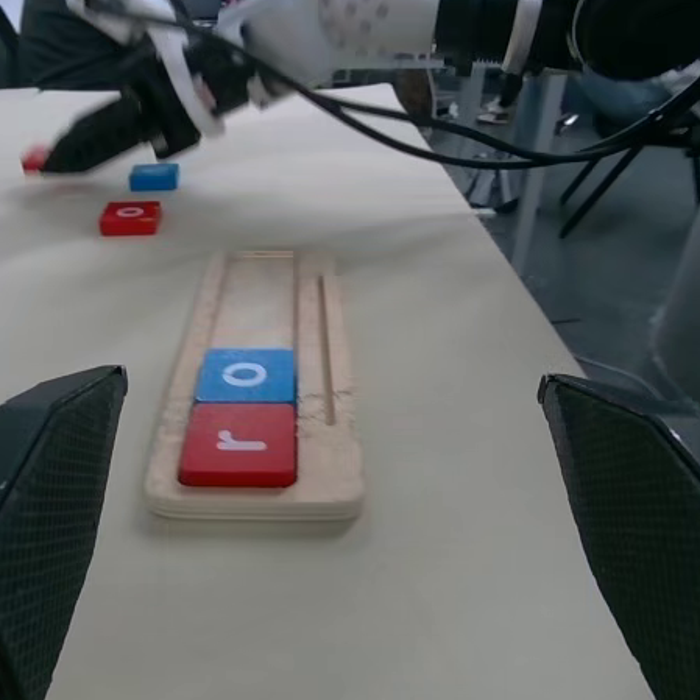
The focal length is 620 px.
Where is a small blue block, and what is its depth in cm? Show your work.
Location: (236, 374)
Opposite edges: (200, 376), (295, 376)
Span in pixels = 295 − 200 = 95 px
True span ≈ 2.9 cm
Distance = focal length × true span / span in pixels = 620 × 2.9 / 95 = 18.9 cm
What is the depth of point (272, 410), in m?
0.18
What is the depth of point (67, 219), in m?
0.35
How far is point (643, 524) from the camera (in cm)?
7.4
